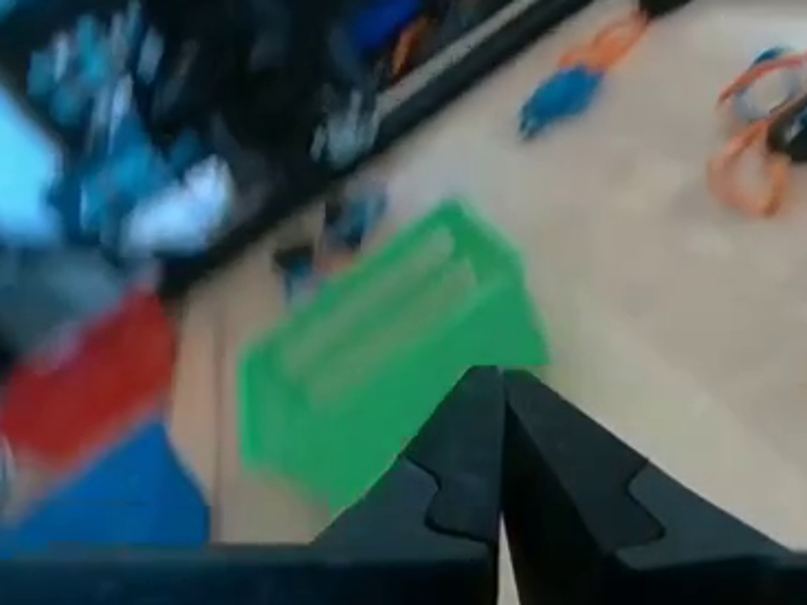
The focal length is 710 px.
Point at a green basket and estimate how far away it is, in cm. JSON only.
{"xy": [427, 342], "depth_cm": 30.3}
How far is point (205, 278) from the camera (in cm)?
72.2
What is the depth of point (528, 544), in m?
0.084
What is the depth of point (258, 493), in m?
0.386
